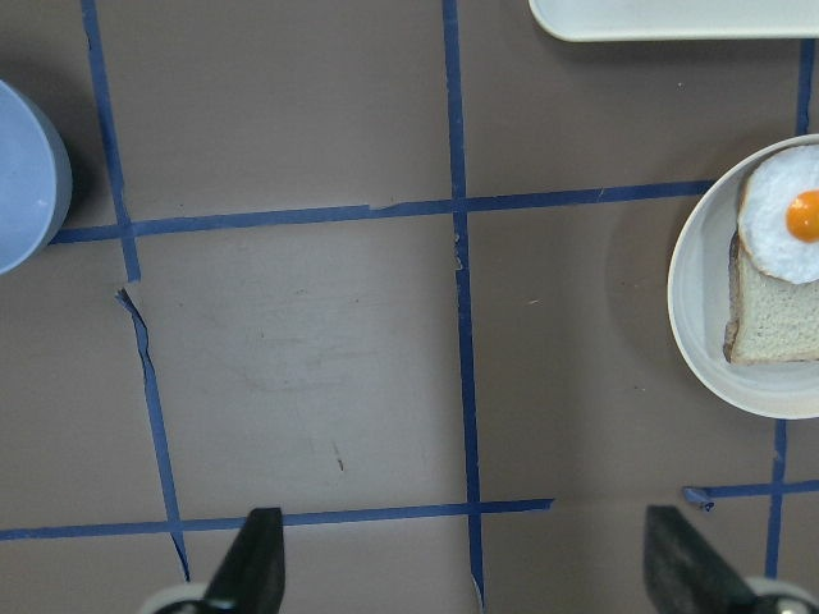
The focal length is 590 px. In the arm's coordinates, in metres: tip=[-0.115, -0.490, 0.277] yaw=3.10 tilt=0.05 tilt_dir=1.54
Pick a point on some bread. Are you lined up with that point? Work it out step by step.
Bread: at (772, 326)
Spot straight below the gripper: (431, 322)
Offset right in the picture ≈ 0.241 m
Offset up in the picture ≈ -0.005 m
Picture right, in the arm's axes = (cos(yaw), sin(yaw)) = (cos(3.10), sin(3.10)) = (-0.999, 0.042)
Picture up, in the arm's axes = (-sin(yaw), cos(yaw)) = (-0.042, -0.999)
Move = offset right · picture right + offset up · picture up = 0.241 · (-0.999, 0.042) + (-0.005) · (-0.042, -0.999) = (-0.241, 0.015) m
Goal = tip + move = (-0.115, -0.490) + (-0.241, 0.015) = (-0.356, -0.475) m
Length of the move = √((-0.241)² + 0.015²) = 0.241 m
Lined up (within 0.02 m)? 0.241 ≥ 0.02, so no
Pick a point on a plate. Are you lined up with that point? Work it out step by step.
Plate: at (774, 390)
Spot straight below the gripper: (431, 322)
Offset right in the picture ≈ 0.254 m
Offset up in the picture ≈ -0.057 m
Picture right, in the arm's axes = (cos(yaw), sin(yaw)) = (cos(3.10), sin(3.10)) = (-0.999, 0.042)
Picture up, in the arm's axes = (-sin(yaw), cos(yaw)) = (-0.042, -0.999)
Move = offset right · picture right + offset up · picture up = 0.254 · (-0.999, 0.042) + (-0.057) · (-0.042, -0.999) = (-0.251, 0.068) m
Goal = tip + move = (-0.115, -0.490) + (-0.251, 0.068) = (-0.366, -0.422) m
Length of the move = √((-0.251)² + 0.068²) = 0.260 m
Lined up (within 0.02 m)? 0.260 ≥ 0.02, so no
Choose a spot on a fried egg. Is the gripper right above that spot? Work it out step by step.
Fried egg: at (777, 223)
Spot straight below the gripper: (431, 322)
Offset right in the picture ≈ 0.231 m
Offset up in the picture ≈ 0.069 m
Picture right, in the arm's axes = (cos(yaw), sin(yaw)) = (cos(3.10), sin(3.10)) = (-0.999, 0.042)
Picture up, in the arm's axes = (-sin(yaw), cos(yaw)) = (-0.042, -0.999)
Move = offset right · picture right + offset up · picture up = 0.231 · (-0.999, 0.042) + 0.069 · (-0.042, -0.999) = (-0.234, -0.059) m
Goal = tip + move = (-0.115, -0.490) + (-0.234, -0.059) = (-0.349, -0.549) m
Length of the move = √((-0.234)² + (-0.059)²) = 0.241 m
Lined up (within 0.02 m)? 0.241 ≥ 0.02, so no
